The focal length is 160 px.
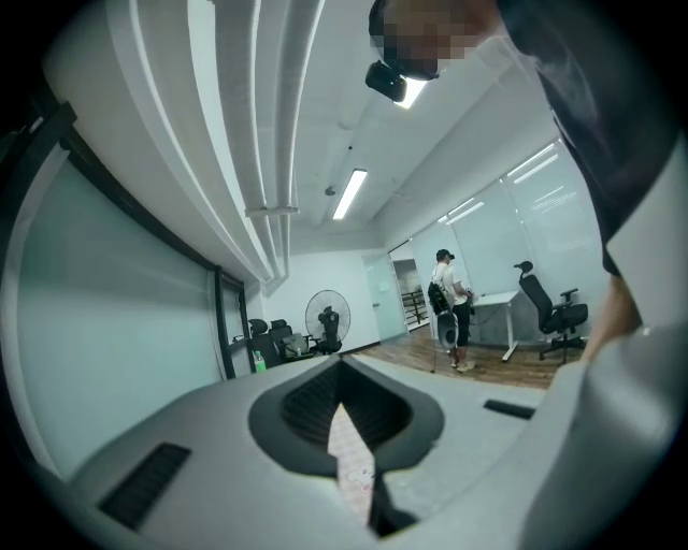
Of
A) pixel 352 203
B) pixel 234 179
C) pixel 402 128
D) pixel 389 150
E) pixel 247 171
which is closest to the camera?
pixel 247 171

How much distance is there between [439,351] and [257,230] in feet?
9.89

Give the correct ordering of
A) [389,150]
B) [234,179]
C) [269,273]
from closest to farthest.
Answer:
[234,179] < [389,150] < [269,273]

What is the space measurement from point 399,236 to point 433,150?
184.3 centimetres

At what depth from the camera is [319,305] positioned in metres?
2.08

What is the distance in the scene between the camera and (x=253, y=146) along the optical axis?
60.1cm

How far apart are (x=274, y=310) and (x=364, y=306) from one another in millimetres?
1879

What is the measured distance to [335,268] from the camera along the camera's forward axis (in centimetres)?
349.2

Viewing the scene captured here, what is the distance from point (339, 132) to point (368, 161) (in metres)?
0.72

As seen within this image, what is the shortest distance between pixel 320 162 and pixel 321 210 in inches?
44.24

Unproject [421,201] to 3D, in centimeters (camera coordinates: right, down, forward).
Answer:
(144.4, -137.6, 273.6)

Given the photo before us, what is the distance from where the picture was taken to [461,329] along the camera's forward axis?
1669 mm

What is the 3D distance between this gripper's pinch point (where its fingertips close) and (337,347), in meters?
2.85

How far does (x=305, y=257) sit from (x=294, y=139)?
2768 mm

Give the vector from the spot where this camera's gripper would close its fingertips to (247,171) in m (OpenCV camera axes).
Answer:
(-0.540, -0.619, 0.612)

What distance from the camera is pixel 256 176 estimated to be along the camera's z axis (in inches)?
30.78

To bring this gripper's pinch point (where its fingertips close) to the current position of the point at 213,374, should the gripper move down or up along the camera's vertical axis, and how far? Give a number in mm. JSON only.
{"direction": "down", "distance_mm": 783}

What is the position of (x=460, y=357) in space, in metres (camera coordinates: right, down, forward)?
(1.435, 1.033, 1.638)

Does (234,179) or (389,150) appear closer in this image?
(234,179)

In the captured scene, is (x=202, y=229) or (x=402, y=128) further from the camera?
(x=402, y=128)

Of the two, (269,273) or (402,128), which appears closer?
(402,128)

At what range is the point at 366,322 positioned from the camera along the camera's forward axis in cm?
344.3

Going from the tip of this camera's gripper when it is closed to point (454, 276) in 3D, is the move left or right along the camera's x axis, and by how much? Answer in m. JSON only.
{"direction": "right", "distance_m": 1.296}

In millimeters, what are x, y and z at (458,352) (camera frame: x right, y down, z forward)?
(1414, 984, 1669)

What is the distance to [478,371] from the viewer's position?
1.40m

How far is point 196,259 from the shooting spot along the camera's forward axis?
3.305 feet

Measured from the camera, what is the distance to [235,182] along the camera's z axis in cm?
87.6
